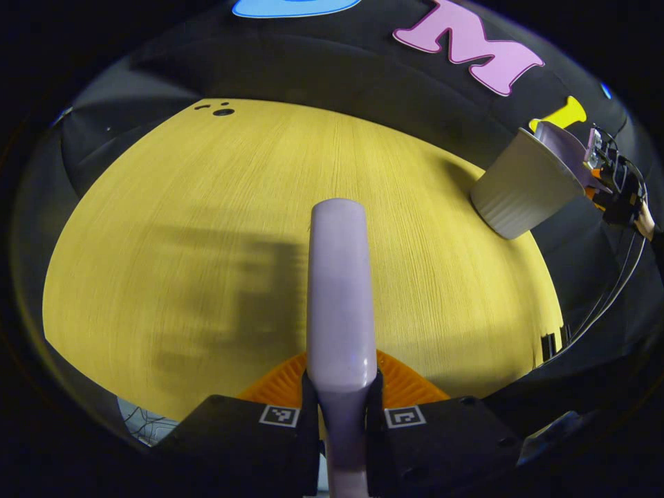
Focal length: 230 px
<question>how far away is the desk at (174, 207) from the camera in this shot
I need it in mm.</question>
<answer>244</answer>
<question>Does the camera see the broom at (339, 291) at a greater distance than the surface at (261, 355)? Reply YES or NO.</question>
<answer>NO</answer>
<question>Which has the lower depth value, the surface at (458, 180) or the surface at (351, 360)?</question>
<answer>surface at (351, 360)</answer>
